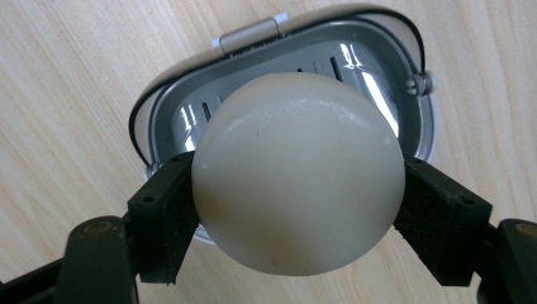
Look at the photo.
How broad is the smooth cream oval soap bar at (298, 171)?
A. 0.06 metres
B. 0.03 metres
A. 0.06 metres
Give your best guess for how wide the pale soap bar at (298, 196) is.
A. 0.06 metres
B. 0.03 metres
A. 0.06 metres
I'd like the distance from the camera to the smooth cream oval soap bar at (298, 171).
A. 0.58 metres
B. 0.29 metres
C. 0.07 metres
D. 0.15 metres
C. 0.07 metres
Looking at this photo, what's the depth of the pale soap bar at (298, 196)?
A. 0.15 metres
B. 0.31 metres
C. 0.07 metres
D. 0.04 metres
C. 0.07 metres
